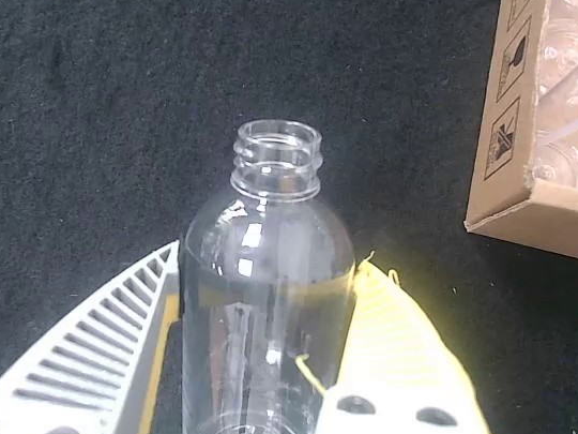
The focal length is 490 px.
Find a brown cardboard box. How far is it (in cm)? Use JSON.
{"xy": [519, 208], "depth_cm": 14.7}
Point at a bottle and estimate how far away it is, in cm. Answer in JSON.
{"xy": [267, 256], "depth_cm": 10.7}
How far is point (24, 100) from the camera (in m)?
0.223
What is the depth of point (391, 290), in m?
0.114
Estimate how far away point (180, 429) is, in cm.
17.3
